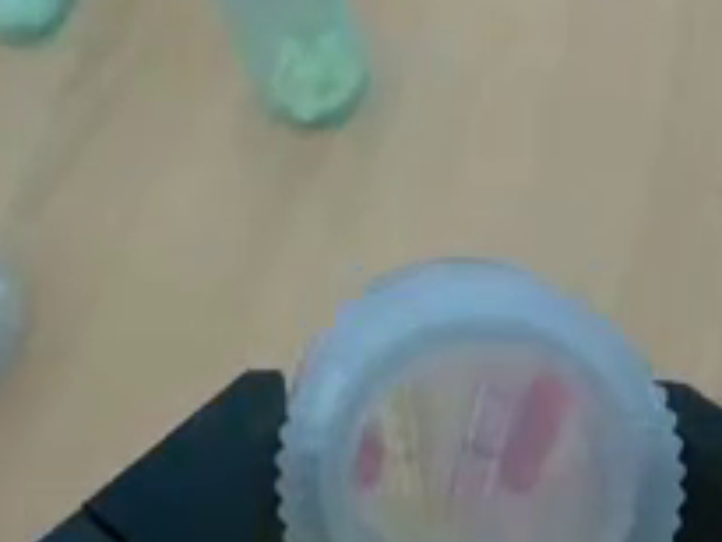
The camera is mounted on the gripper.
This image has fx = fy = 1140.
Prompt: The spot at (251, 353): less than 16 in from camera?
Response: yes

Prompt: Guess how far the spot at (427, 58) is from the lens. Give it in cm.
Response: Its depth is about 23.9 cm.

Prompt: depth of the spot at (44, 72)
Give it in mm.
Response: It's roughly 250 mm from the lens.

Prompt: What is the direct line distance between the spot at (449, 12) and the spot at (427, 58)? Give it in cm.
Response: Close to 1.2 cm.

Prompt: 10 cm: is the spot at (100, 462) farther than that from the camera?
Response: yes

